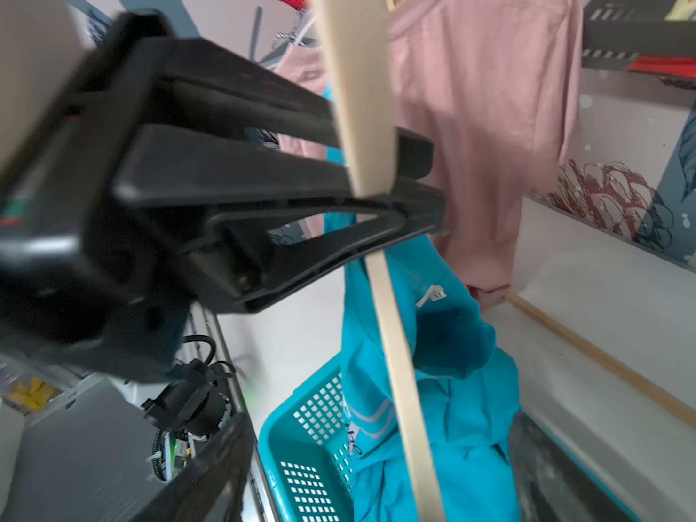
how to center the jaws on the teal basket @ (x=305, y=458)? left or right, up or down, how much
Left: 10.0 cm / down: 34.7 cm.
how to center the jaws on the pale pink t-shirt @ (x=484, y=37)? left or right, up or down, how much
Right: 12.3 cm / up: 12.7 cm.
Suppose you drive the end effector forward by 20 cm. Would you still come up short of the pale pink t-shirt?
Yes.
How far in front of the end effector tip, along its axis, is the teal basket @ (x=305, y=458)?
20.3 cm.
